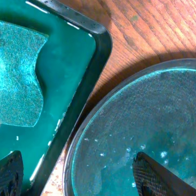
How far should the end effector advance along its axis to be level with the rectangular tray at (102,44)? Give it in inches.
6.1
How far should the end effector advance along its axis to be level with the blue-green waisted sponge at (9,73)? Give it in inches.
4.7
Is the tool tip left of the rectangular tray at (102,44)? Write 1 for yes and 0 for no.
1
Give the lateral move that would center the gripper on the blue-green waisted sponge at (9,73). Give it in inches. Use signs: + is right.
-3.0
